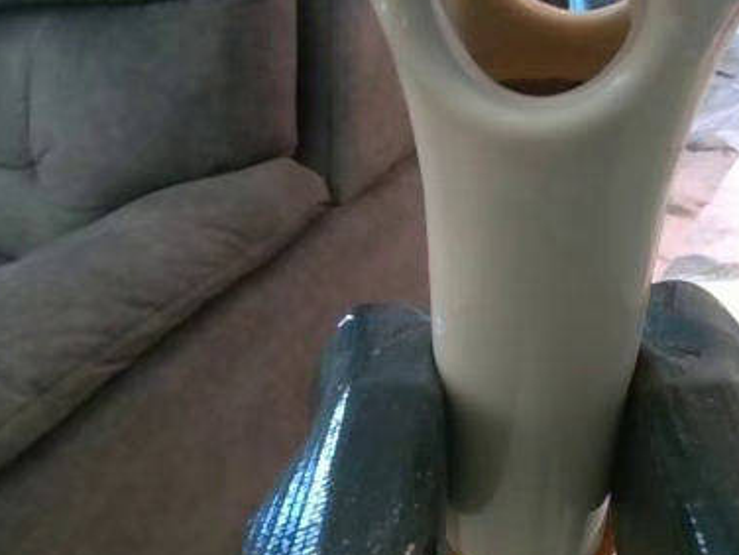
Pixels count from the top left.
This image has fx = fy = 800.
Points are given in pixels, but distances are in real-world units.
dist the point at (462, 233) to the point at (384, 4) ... 1.9 cm
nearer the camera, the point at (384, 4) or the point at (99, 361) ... the point at (384, 4)
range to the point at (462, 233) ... 6.8 cm
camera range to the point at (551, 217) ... 6.2 cm
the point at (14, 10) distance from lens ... 100.4 cm
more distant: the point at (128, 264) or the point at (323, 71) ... the point at (323, 71)
